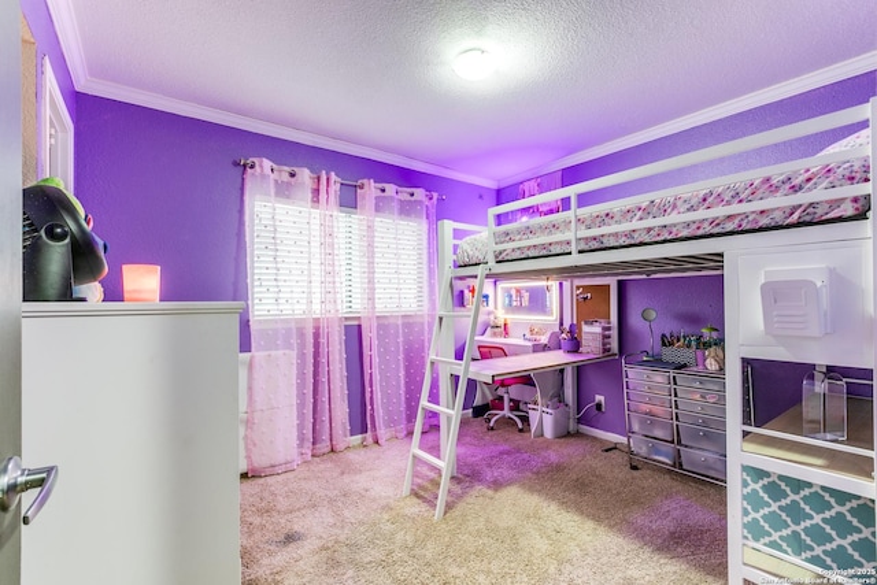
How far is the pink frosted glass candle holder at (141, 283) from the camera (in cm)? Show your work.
Endpoints: (122, 283), (160, 283)
Real size ≈ 17.7 cm
Size in pixels = 160 - 122 = 38 px
Focal length ≈ 390 px
Depth = focal length * real size / size in pixels = 390 * 17.7 / 38 = 181.7 cm
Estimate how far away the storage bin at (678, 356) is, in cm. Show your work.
Endpoints: (660, 351), (696, 358)
Real size ≈ 27.4 cm
Size in pixels = sqrt((696 - 660)^2 + (358 - 351)^2) = 37 px
Depth = focal length * real size / size in pixels = 390 * 27.4 / 37 = 288.8 cm
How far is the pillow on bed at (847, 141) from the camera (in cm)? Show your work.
Endpoints: (818, 154), (870, 144)
Real size ≈ 17.6 cm
Size in pixels = sqrt((870 - 818)^2 + (154 - 144)^2) = 53 px
Depth = focal length * real size / size in pixels = 390 * 17.6 / 53 = 129.5 cm
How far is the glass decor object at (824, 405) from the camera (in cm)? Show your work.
Endpoints: (824, 370), (824, 440)
Real size ≈ 33.6 cm
Size in pixels = 440 - 370 = 70 px
Depth = focal length * real size / size in pixels = 390 * 33.6 / 70 = 187.2 cm
